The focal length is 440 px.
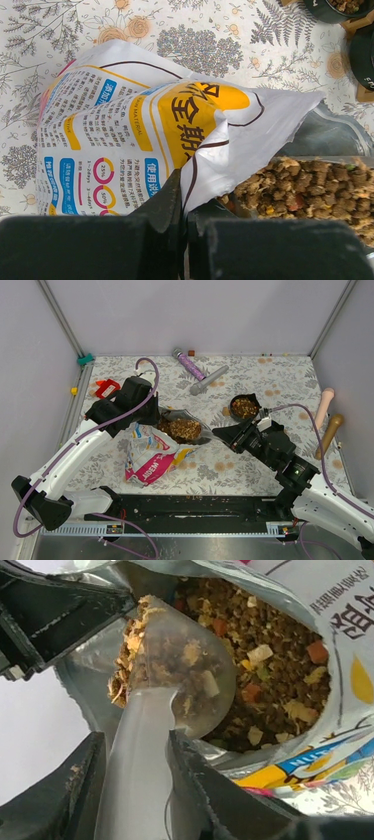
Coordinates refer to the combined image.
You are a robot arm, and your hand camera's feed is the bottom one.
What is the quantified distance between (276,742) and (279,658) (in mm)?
65

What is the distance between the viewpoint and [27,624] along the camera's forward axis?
0.962ft

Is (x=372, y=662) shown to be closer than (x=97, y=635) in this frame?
Yes

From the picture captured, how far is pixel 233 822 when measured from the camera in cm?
7.7

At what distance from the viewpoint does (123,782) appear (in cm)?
13.2

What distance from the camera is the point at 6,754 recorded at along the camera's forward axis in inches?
29.80

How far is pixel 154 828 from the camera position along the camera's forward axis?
12.2 centimetres

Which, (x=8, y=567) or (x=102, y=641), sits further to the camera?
(x=102, y=641)

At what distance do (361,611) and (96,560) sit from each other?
170mm

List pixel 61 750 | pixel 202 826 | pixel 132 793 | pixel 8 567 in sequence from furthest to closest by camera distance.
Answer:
pixel 61 750 > pixel 8 567 > pixel 132 793 > pixel 202 826

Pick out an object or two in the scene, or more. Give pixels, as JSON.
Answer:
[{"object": "clear scoop", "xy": [136, 775]}]

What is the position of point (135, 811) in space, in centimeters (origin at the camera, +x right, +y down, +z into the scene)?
(-1.5, 3.2, 12.5)

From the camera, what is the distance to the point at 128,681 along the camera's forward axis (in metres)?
0.188

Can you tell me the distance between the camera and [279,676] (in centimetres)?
35.1

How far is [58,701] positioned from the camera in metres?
0.779

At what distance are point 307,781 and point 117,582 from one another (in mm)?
192

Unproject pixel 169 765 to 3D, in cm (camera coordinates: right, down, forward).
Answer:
(-0.6, 2.1, 13.9)
